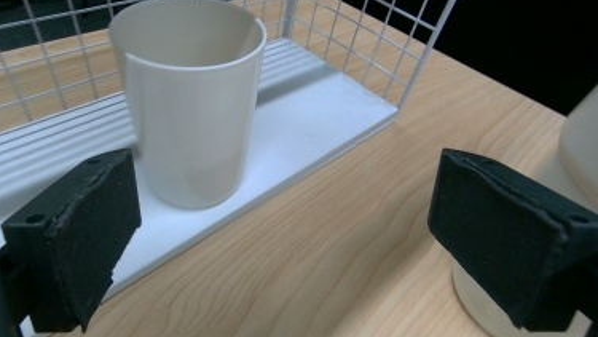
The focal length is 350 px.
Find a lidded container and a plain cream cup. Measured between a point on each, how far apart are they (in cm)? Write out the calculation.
Lidded container: pixel (582, 150), depth ≈ 13.5 cm
Plain cream cup: pixel (188, 103), depth ≈ 15.0 cm
Difference in the image plane ≈ 15.9 cm
Depth difference = 15.0 - 13.5 = 1.5 cm
Straight-line distance = √(difference in the image plane² + depth difference²) = √(15.9² + 1.5²) = 16.0 cm
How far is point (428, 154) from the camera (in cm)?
30.8
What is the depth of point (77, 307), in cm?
6.9
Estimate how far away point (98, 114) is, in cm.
26.9
